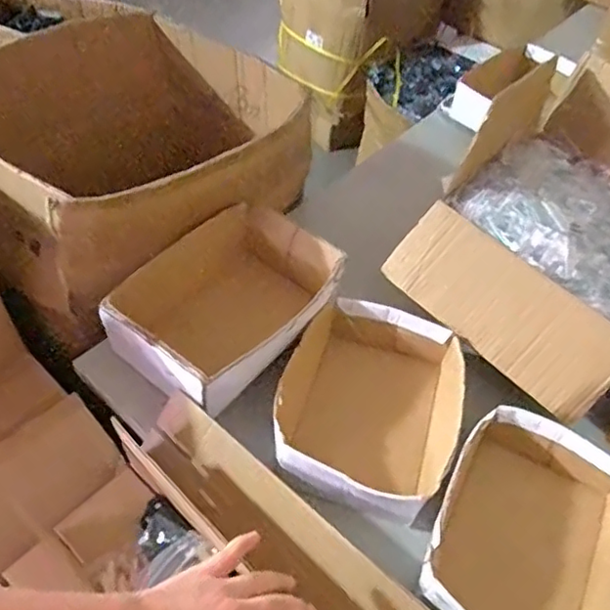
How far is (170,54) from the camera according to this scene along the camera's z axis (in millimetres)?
1111

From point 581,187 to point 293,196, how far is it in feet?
1.378

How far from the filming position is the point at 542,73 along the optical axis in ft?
2.653

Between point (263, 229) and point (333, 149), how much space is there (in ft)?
5.423

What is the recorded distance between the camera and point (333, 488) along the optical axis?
625mm

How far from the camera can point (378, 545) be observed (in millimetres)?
647

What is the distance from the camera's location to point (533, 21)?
199.4 centimetres

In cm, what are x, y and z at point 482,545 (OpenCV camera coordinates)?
(18.6, 25.3, 64.0)

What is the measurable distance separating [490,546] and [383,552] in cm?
11.2

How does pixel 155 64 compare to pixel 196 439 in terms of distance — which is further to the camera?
pixel 155 64

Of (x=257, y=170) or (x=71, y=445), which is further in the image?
(x=257, y=170)

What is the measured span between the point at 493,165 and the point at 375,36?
131.2 centimetres

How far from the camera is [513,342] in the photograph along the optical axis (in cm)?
71.9

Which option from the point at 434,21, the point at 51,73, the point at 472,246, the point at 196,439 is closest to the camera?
the point at 196,439

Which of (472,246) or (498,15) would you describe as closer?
(472,246)

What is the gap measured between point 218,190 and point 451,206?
306 mm

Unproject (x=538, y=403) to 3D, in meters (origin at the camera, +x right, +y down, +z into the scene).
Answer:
(0.271, 0.114, 0.707)

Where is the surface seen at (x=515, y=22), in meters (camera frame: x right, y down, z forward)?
(0.697, -0.933, 2.014)

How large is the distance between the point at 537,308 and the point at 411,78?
4.849ft

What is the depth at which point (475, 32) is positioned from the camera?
80.96 inches

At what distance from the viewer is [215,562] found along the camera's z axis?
0.493m

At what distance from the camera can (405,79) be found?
1.974 meters

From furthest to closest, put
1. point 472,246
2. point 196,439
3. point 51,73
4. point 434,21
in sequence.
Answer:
point 434,21, point 51,73, point 472,246, point 196,439
